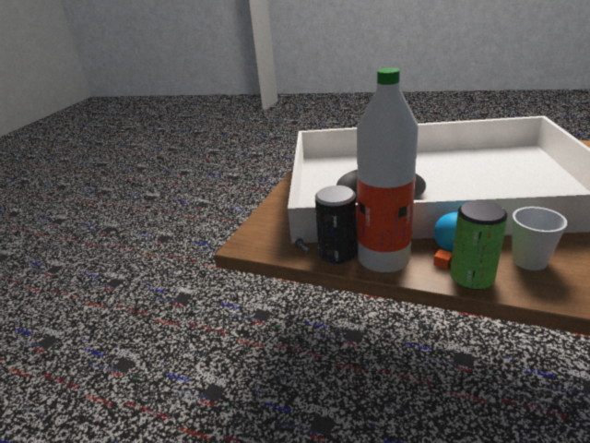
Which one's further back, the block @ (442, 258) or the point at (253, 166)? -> The point at (253, 166).
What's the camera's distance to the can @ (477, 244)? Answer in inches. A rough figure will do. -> 24 inches.
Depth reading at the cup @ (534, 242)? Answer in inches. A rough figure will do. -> 26 inches.
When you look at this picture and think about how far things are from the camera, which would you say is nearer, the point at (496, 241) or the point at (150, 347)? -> The point at (496, 241).
